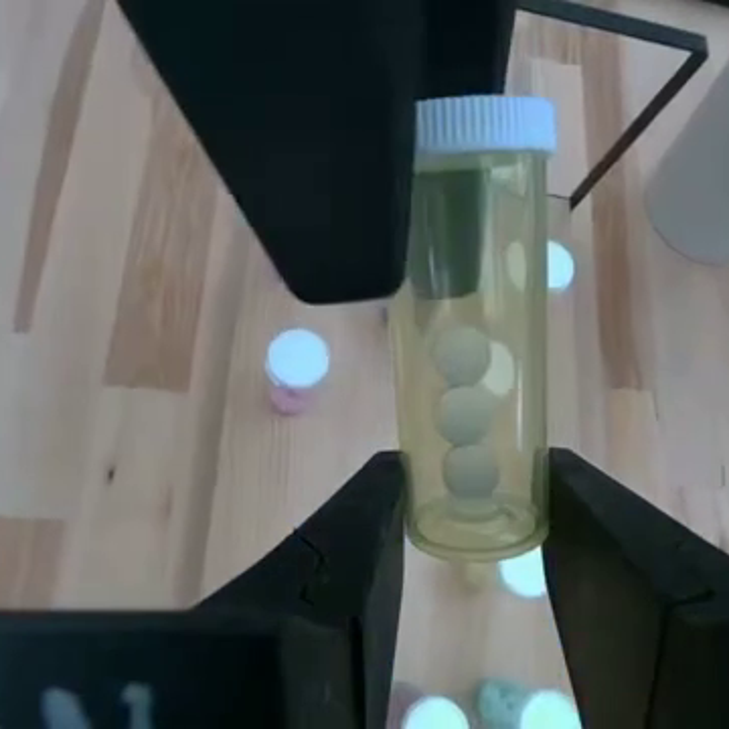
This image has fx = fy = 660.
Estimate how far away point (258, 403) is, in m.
0.34
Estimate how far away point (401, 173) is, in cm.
6.6
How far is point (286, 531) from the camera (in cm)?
32.5
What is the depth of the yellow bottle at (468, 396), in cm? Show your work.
Real size ≈ 6.5 cm
Endpoints: (464, 559), (476, 96)
Size in the image = √((476 − 464)² + (559 − 96)²) = 463 px
Distance from the camera = focal length × real size ÷ size in the image = 660 × 6.5 ÷ 463 = 9.3 cm
